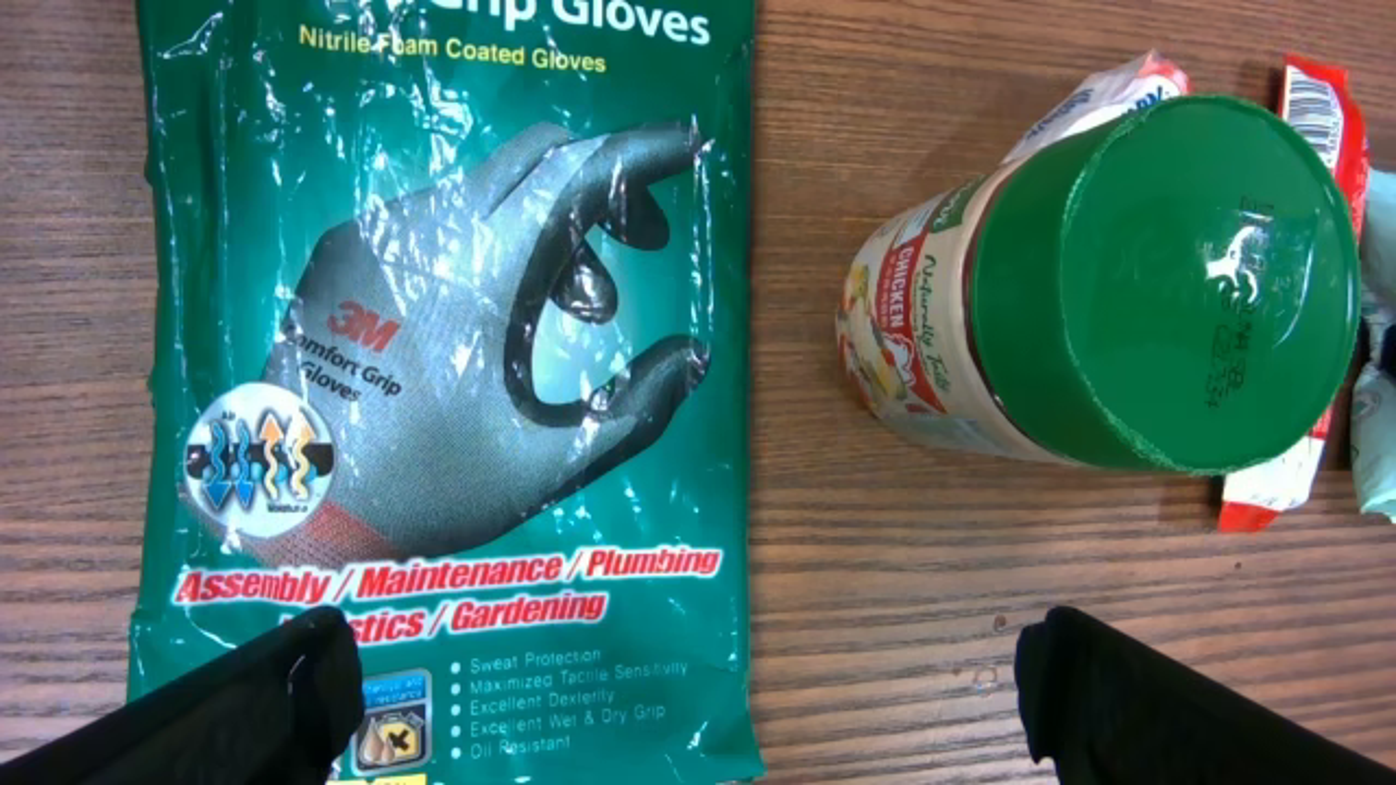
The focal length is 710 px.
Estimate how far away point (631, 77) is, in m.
0.16
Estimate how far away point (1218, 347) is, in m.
0.12
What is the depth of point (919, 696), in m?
0.20
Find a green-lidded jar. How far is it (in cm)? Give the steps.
Position in the image: (1098, 312)
Edge pixels: (1050, 147), (1156, 468)
Size in pixels = √((1156 − 1050)² + (468 − 147)²) = 338 px
Actual size ≈ 5.9 cm
Depth = focal length × actual size / size in pixels = 710 × 5.9 / 338 = 12.4 cm
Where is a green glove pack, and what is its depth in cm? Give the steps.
Position in the image: (452, 166)
Edge pixels: (153, 392), (744, 392)
Size in pixels = 744 − 153 = 591 px
Actual size ≈ 12.8 cm
Depth = focal length × actual size / size in pixels = 710 × 12.8 / 591 = 15.4 cm
